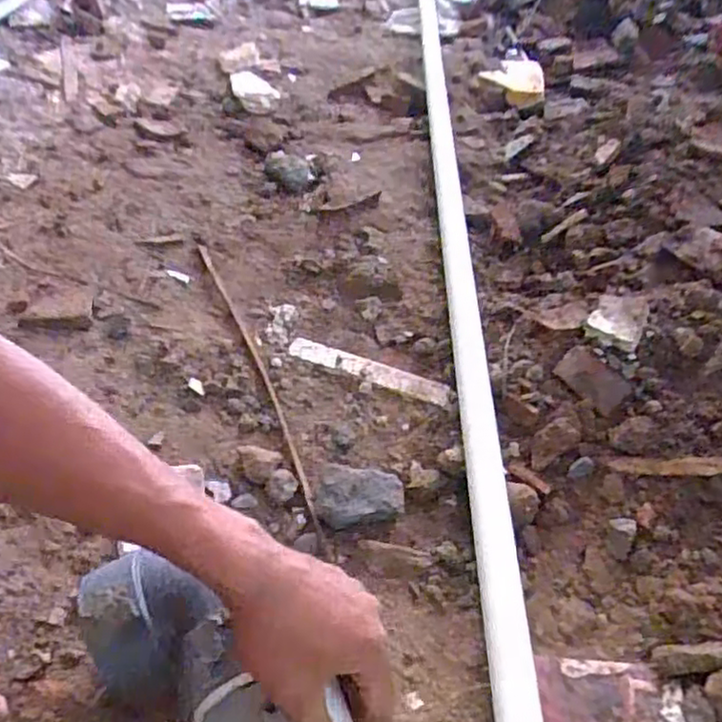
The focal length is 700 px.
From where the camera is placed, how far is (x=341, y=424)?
68.9 cm

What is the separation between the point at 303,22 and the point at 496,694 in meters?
1.276

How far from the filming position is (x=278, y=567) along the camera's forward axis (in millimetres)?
378

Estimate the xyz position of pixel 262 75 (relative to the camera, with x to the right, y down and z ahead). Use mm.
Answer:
(-167, -486, 1209)

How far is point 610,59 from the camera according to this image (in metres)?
1.312

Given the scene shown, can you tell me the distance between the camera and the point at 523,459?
0.640 m

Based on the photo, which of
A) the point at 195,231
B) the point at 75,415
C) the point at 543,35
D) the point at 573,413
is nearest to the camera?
the point at 75,415

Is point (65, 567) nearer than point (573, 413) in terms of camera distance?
Yes

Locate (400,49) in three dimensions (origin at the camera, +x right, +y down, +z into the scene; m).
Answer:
(0.075, -0.597, 1.353)

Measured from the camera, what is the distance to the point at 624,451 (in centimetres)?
62.1

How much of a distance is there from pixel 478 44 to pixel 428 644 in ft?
3.991

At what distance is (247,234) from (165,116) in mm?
333

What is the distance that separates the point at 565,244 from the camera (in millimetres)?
852

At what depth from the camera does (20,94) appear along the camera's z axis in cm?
110.0

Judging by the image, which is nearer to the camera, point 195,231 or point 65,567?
point 65,567

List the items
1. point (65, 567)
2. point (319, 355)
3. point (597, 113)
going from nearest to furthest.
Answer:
point (65, 567) → point (319, 355) → point (597, 113)

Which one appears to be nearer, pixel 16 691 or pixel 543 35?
pixel 16 691

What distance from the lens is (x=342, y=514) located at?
23.39 inches

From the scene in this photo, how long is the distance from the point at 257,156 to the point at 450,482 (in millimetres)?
591

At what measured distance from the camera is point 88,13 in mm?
1291

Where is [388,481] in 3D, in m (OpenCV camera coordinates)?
(0.025, 0.109, 0.633)

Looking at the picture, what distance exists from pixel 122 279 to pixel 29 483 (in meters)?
0.491

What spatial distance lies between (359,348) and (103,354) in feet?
0.870
